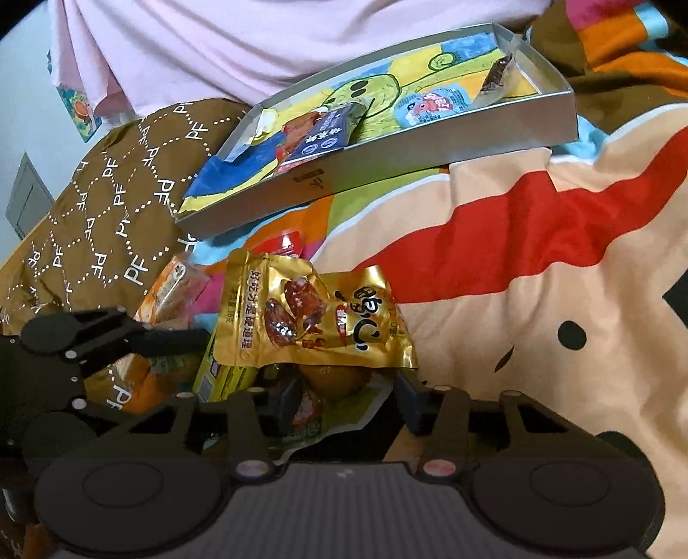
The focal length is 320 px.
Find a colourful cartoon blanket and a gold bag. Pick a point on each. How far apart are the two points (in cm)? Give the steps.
Colourful cartoon blanket: pixel (536, 272), depth ≈ 12.9 cm
Gold bag: pixel (280, 313), depth ≈ 13.2 cm
Offset across the image ≈ 11.7 cm
Depth offset = 13.2 - 12.9 = 0.3 cm
Straight-line distance = √(offset across the image² + depth offset²) = √(11.7² + 0.3²) = 11.7 cm
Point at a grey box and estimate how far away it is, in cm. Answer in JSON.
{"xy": [543, 119], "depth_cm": 13.4}
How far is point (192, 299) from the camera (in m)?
0.25
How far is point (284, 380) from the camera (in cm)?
11.1
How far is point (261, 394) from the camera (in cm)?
9.4
